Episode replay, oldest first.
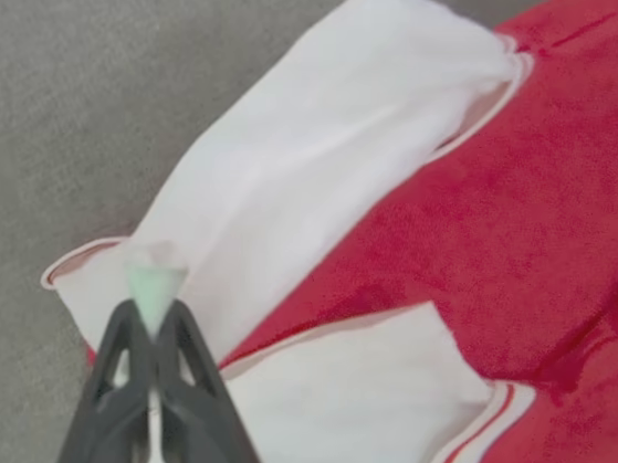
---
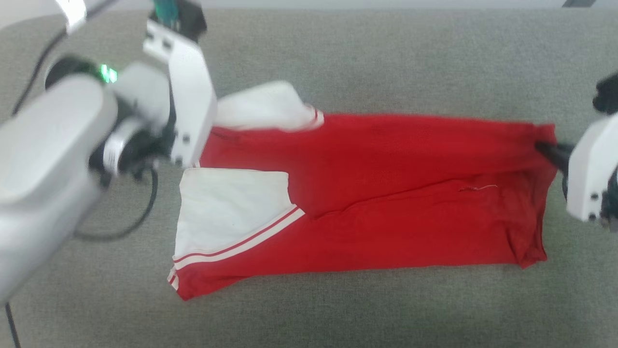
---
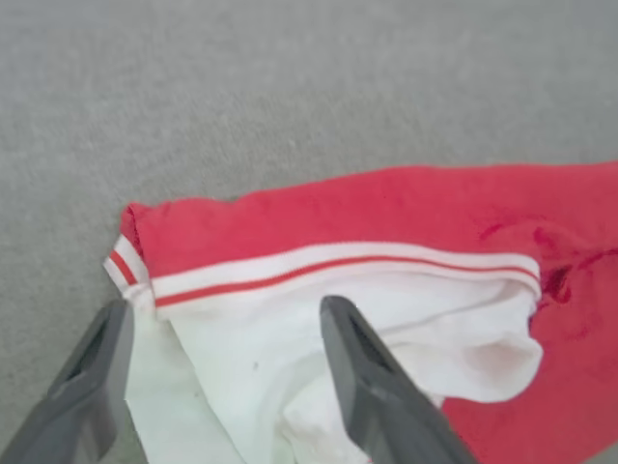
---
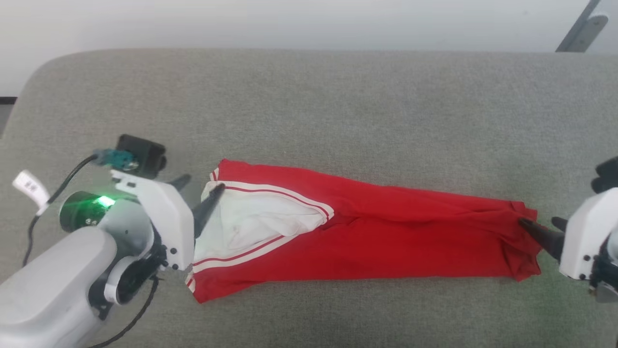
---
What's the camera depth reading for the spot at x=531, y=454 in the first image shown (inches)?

~10.0 inches

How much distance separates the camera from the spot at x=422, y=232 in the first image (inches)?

~10.4 inches

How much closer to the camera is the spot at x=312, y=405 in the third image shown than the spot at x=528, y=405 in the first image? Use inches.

3.1 inches

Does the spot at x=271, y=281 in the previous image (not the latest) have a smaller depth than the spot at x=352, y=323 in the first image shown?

yep

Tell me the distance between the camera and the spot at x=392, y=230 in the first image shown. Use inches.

~10.4 inches

